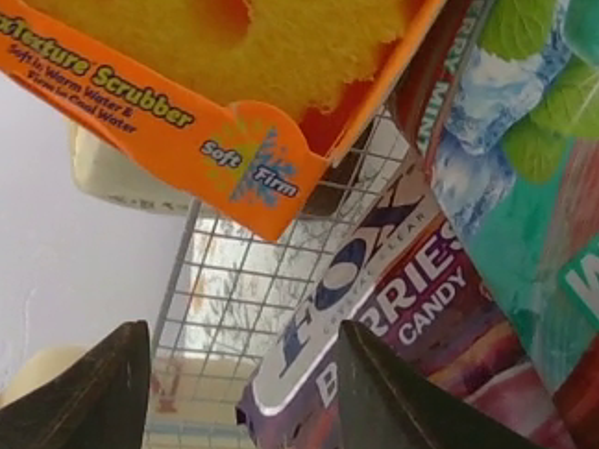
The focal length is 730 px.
range to the spot at pixel [459, 446]:
85 mm
range to the spot at pixel [302, 8]:
149 mm
range to the spot at pixel [17, 102]:
556 mm
